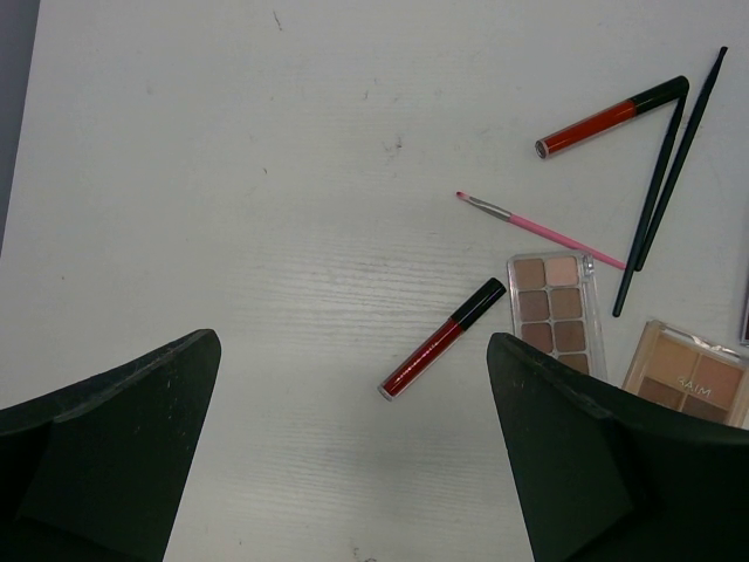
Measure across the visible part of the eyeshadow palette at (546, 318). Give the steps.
Actual span ≈ 5.2 cm
Edges: (514, 322), (597, 313)
Span in the image = sqrt((597 - 514)^2 + (322 - 313)^2) = 83 px
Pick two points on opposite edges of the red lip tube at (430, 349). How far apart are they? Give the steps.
Actual span ≈ 10.3 cm
Edges: (383, 396), (499, 282)
Span in the image = sqrt((499 - 383)^2 + (396 - 282)^2) = 163 px
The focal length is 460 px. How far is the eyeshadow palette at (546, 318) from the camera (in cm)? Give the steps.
Distance = focal length * actual span / span in the image = 460 * 5.2 / 83 = 28.8 cm
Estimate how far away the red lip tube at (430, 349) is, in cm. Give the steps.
Distance = focal length * actual span / span in the image = 460 * 10.3 / 163 = 29.1 cm
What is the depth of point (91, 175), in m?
0.336
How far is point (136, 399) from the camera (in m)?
0.099
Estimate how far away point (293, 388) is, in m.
0.304
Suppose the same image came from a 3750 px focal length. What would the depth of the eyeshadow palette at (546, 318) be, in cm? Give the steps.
Distance = focal length * actual span / span in the image = 3750 * 5.2 / 83 = 234.9 cm
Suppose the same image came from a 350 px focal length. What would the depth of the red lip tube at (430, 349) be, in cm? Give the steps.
Distance = focal length * actual span / span in the image = 350 * 10.3 / 163 = 22.1 cm
